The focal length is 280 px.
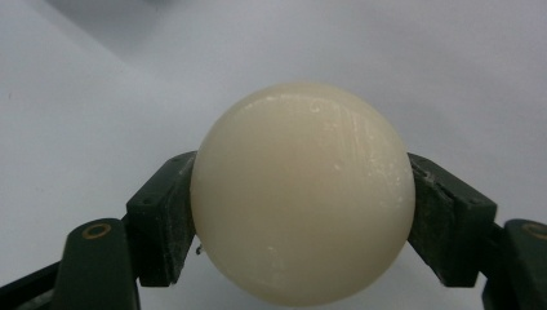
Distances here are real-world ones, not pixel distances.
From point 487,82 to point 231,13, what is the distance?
13.8 cm

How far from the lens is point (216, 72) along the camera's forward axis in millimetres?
154

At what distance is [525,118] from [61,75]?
0.25 m

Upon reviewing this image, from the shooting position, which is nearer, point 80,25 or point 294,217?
point 294,217

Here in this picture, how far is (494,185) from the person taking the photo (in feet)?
0.44

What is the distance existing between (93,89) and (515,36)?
0.744ft

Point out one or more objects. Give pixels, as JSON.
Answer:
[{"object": "ball", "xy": [301, 194]}]

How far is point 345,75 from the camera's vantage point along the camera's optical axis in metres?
0.15

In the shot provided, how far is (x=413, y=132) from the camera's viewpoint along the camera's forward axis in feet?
0.46

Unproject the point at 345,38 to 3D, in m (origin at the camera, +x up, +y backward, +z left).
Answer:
(0.062, -0.148, -0.038)

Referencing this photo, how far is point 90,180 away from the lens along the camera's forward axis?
6.15 inches

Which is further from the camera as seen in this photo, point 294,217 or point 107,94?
point 107,94

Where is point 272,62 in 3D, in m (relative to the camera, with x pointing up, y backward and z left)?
(0.050, -0.151, 0.000)

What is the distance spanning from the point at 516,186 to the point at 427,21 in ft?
0.30

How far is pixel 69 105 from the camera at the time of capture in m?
0.16

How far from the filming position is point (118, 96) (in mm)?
159

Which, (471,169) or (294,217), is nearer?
(294,217)

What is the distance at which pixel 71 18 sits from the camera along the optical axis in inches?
6.54
